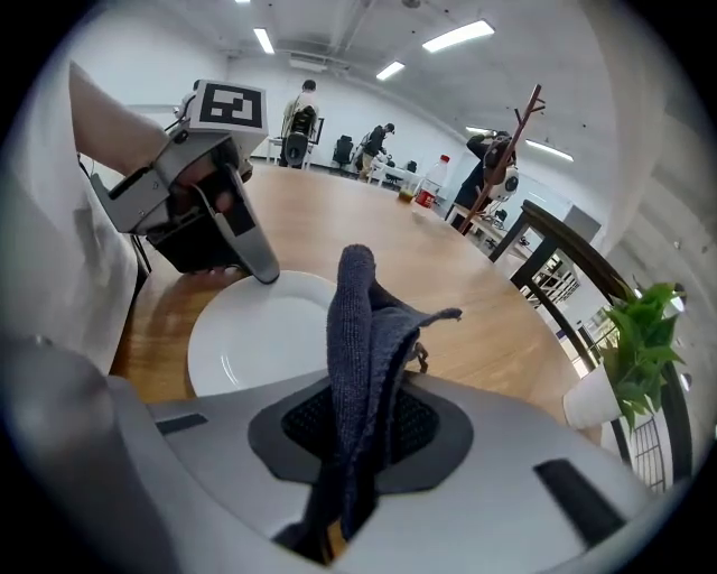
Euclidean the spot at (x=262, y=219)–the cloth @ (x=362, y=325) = 27.0 cm
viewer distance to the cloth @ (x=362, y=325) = 8.1 cm
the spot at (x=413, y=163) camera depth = 462.4 cm
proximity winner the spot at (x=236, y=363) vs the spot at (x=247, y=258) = the spot at (x=236, y=363)
